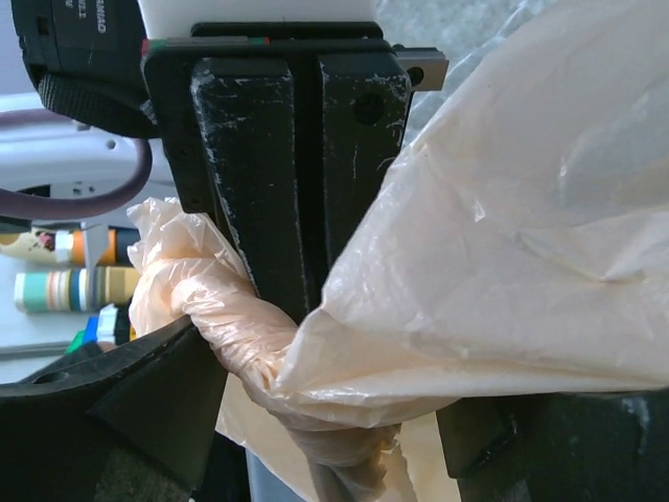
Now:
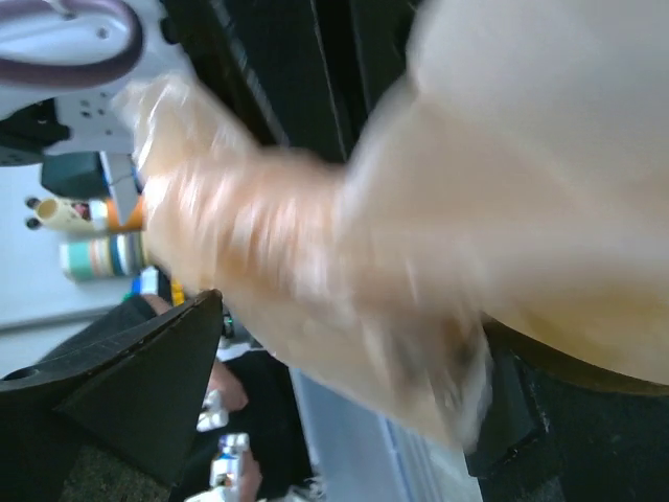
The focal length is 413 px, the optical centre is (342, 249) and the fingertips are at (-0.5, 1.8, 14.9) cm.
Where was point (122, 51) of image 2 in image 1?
[136, 177]
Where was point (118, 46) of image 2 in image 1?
[132, 172]
